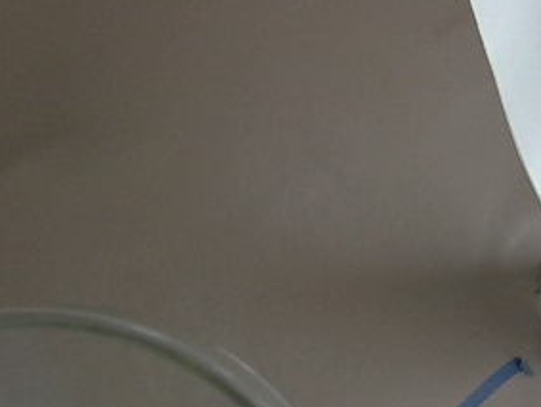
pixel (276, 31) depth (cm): 40
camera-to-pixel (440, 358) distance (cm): 47
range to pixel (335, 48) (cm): 42
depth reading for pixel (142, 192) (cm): 36
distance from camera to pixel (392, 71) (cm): 45
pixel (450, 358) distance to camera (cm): 47
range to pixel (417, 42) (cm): 46
